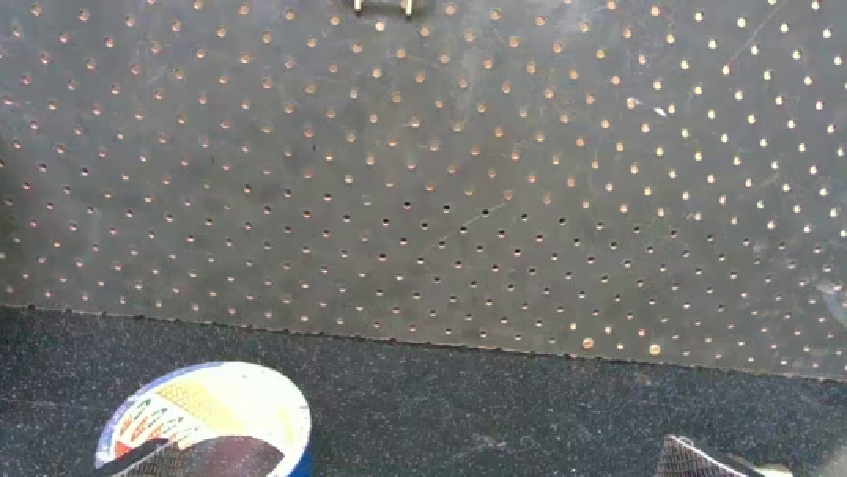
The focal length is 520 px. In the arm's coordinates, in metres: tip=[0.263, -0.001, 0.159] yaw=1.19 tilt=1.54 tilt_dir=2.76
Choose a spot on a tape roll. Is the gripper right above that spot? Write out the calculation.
Tape roll: at (216, 402)
Going straight down, the gripper lands: below the image
Offset right in the image ≈ -0.099 m
Offset up in the image ≈ 0.134 m
Image right, in the arm's axes = (cos(yaw), sin(yaw)) = (cos(1.19), sin(1.19)) = (0.372, 0.928)
Image up, in the arm's axes = (-sin(yaw), cos(yaw)) = (-0.928, 0.372)
Move = offset right × image right + offset up × image up = -0.099 × (0.372, 0.928) + 0.134 × (-0.928, 0.372) = (-0.161, -0.042) m
Goal = tip + move = (0.263, -0.001) + (-0.161, -0.042) = (0.102, -0.043) m
Length of the move = √((-0.161)² + (-0.042)²) = 0.166 m
Lined up (within 0.02 m)? 0.166 ≥ 0.02, so no
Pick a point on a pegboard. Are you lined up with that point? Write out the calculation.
Pegboard: at (611, 180)
Going straight down, the gripper lands: below the image
Offset right in the image ≈ 0.118 m
Offset up in the image ≈ 0.250 m
Image right, in the arm's axes = (cos(yaw), sin(yaw)) = (cos(1.19), sin(1.19)) = (0.372, 0.928)
Image up, in the arm's axes = (-sin(yaw), cos(yaw)) = (-0.928, 0.372)
Move = offset right × image right + offset up × image up = 0.118 × (0.372, 0.928) + 0.250 × (-0.928, 0.372) = (-0.188, 0.203) m
Goal = tip + move = (0.263, -0.001) + (-0.188, 0.203) = (0.075, 0.202) m
Length of the move = √((-0.188)² + 0.203²) = 0.277 m
Lined up (within 0.02 m)? 0.277 ≥ 0.02, so no
